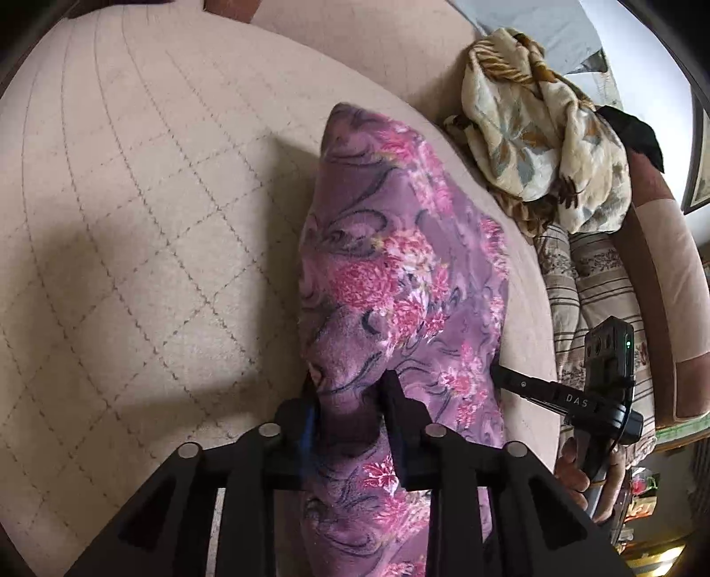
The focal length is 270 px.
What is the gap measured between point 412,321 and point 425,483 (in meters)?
0.06

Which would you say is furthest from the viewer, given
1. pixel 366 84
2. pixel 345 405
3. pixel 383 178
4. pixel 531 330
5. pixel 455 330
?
pixel 531 330

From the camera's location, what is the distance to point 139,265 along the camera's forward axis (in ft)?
0.32

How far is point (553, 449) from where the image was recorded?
0.36 metres

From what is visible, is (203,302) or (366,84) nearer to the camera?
(203,302)

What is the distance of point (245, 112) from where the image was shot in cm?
15.3

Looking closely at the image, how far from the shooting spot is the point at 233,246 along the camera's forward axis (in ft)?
0.42

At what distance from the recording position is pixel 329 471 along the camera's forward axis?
0.295 feet

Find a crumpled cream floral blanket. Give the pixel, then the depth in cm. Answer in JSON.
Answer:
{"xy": [546, 147], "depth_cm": 31.6}

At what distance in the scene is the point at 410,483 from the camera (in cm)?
6.2

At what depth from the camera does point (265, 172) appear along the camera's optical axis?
15.1 centimetres

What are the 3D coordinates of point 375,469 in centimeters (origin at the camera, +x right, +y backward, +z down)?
(1.0, -9.3, 6.5)

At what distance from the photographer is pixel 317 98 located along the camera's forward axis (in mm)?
209

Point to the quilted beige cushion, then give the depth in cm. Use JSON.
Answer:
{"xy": [133, 222], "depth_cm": 9.8}

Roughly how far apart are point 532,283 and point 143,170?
0.56 meters

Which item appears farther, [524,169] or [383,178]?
[524,169]

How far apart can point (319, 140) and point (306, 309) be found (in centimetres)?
15.6

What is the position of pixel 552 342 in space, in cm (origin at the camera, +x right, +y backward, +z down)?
(41.6, -44.3, 7.8)

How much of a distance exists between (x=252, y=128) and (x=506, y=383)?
0.30 m
